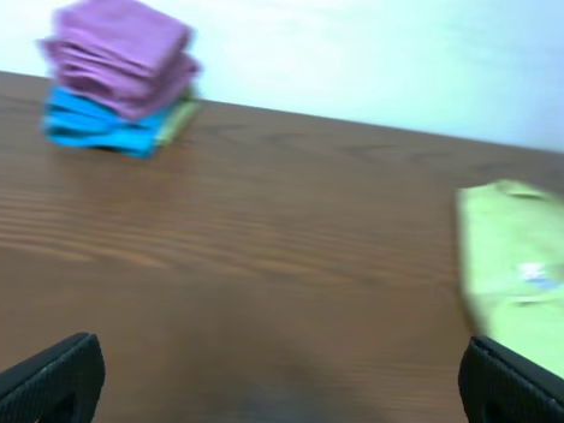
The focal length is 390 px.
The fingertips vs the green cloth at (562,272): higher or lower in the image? Lower.
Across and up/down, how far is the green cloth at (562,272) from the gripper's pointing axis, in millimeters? Right by 297mm and down by 158mm.
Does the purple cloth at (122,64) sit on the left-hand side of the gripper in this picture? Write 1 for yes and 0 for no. 1
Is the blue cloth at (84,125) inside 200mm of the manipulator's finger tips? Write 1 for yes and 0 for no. 0
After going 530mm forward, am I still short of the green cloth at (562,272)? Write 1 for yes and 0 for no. 0
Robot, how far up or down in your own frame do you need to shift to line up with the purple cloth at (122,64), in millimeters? Up by 39mm.
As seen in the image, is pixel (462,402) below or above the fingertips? Below.
